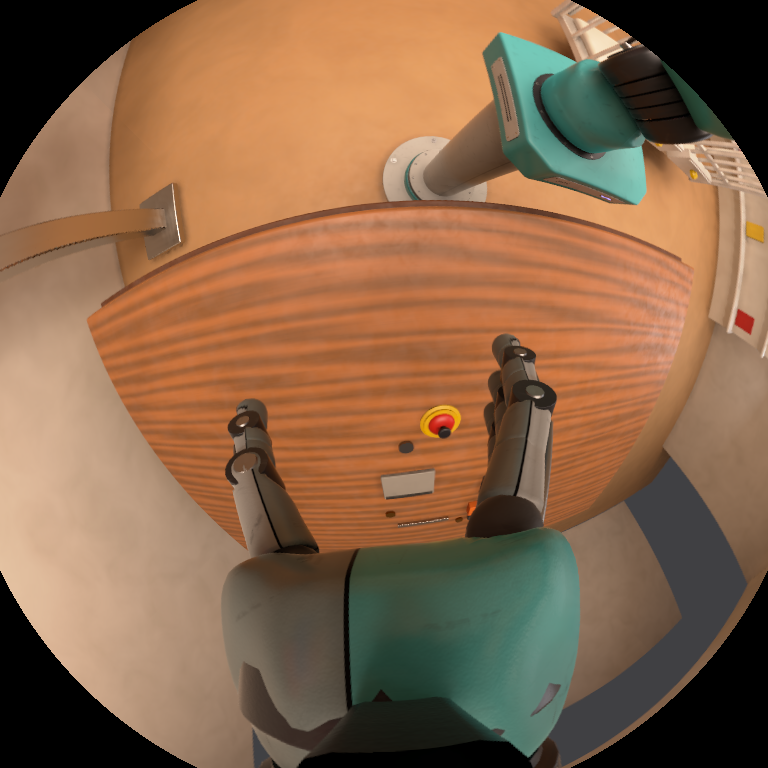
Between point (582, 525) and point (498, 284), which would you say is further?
point (582, 525)

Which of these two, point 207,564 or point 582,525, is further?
point 582,525

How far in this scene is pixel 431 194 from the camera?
0.827m

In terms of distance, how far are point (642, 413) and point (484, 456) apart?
0.848 metres

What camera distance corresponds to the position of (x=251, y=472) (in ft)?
0.243

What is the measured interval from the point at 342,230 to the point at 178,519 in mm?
2023

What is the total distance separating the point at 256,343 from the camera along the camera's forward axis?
1.585ft

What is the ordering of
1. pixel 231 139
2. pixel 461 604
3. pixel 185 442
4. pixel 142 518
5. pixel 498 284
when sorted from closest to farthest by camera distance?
pixel 461 604 < pixel 498 284 < pixel 185 442 < pixel 231 139 < pixel 142 518

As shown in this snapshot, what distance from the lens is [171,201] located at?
2.425 feet

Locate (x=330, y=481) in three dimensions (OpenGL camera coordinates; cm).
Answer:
(-16.1, -29.4, -72.6)

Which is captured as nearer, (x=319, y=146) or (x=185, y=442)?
(x=185, y=442)

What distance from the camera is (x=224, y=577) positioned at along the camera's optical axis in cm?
145.8

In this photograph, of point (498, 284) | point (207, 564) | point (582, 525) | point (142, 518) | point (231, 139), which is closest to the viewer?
point (498, 284)

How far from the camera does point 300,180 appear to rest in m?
0.856

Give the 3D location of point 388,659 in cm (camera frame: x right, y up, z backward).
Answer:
(0.1, -3.2, -1.7)

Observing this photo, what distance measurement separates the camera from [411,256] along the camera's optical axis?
0.417 m

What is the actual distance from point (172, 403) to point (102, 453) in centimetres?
100.5

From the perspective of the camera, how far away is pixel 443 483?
2.522 feet

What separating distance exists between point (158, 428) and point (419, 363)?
0.815 m

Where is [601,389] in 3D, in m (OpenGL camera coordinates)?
(0.698, -0.018, -0.619)

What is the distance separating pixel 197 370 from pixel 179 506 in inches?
61.69

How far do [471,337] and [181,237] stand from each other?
1.419m

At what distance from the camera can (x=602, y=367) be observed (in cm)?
57.4
